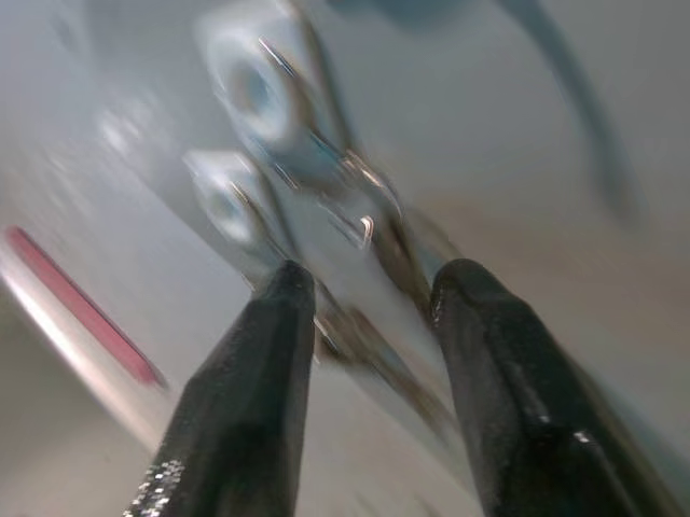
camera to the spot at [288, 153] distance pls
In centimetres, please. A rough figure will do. I'd say 13 cm.
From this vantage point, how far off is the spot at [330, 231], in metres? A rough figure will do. I'd say 0.14 m.
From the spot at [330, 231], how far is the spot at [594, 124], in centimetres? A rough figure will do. Approximately 8 cm.
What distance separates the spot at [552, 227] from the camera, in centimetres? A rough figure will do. It's about 10 cm away.
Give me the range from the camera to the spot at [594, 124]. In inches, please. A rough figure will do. Approximately 3 in.
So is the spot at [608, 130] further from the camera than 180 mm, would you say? No
